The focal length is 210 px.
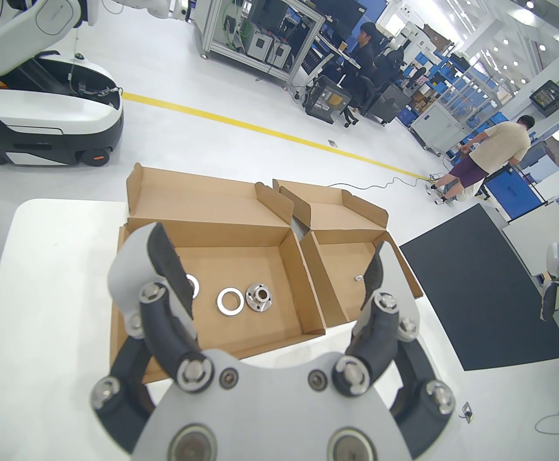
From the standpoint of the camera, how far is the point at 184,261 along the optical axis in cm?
38.9

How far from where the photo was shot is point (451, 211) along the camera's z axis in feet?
12.033

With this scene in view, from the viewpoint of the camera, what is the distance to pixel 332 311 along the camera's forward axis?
0.431 m

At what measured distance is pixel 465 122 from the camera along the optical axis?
15.165 ft

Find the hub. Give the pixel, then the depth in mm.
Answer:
(259,298), 392 mm

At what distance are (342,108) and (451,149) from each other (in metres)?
4.689

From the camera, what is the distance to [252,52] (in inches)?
95.91

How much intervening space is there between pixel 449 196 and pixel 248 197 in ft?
13.702

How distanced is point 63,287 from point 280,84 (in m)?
3.433

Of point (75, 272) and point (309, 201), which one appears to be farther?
point (309, 201)

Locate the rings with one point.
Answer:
(230,301)

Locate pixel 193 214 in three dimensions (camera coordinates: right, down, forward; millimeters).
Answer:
(-153, -38, 401)

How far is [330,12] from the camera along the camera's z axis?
232.6cm

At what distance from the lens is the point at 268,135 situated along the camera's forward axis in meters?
2.100

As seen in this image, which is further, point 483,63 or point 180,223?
point 483,63

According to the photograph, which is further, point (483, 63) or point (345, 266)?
point (483, 63)

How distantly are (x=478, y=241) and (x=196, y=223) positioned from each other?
51.66 inches

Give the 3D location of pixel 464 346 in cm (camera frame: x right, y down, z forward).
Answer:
(100.6, 59.2, 101.5)

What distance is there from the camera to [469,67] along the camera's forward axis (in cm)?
442.4
